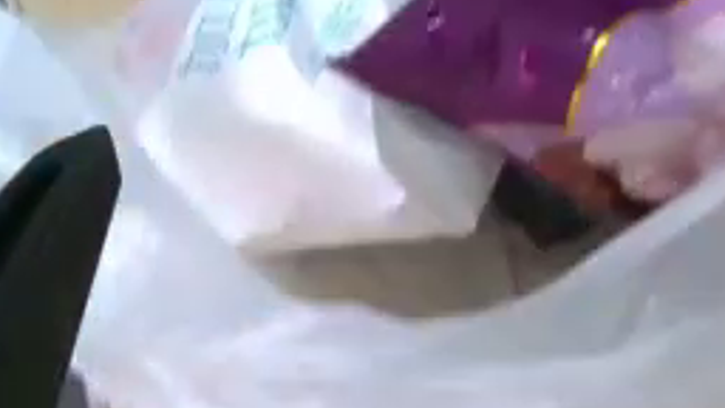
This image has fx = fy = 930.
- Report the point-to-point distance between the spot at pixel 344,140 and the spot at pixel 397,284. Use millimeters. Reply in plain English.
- In the real scene, the spot at pixel 344,140 and the spot at pixel 397,284 are separated by 90 millimetres, point to point.
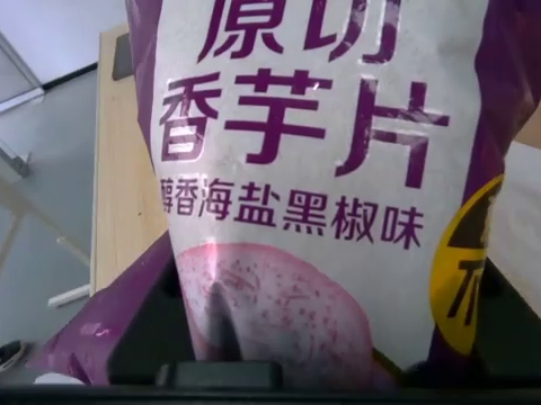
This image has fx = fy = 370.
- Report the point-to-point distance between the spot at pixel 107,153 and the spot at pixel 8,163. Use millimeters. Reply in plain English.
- In the real scene, the spot at pixel 107,153 and the spot at pixel 8,163 are separated by 2187 millimetres, point to point.
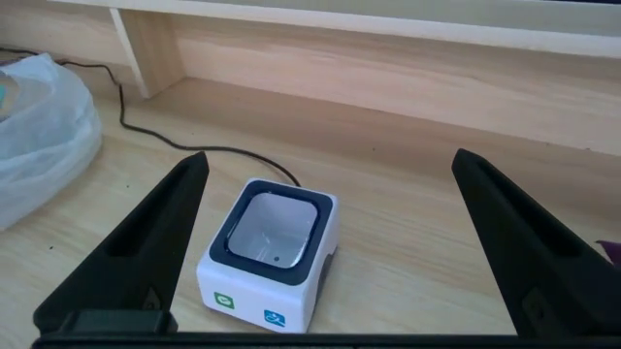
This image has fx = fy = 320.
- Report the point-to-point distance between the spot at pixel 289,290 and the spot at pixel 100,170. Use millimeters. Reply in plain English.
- In the real scene, the spot at pixel 289,290 and the spot at pixel 100,170 are separated by 343 millimetres, point to point.
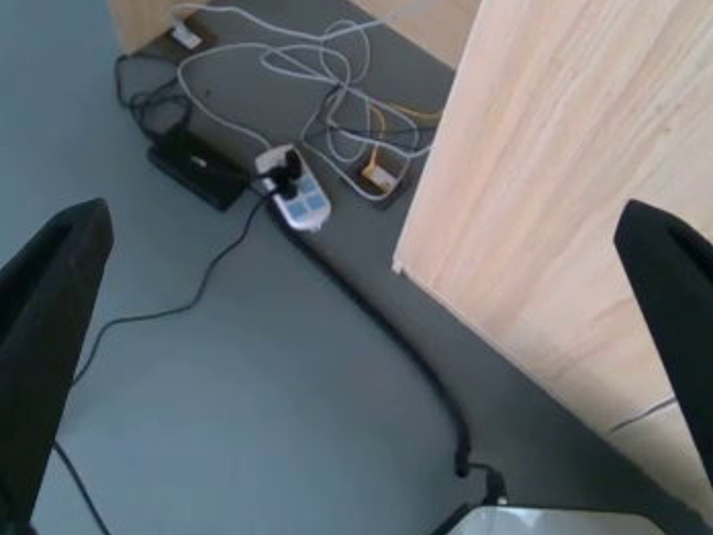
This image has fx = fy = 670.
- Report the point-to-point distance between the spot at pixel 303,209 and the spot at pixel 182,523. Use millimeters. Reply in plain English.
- In the real scene, the spot at pixel 303,209 and the spot at pixel 182,523 are separated by 534 millimetres, point to point.
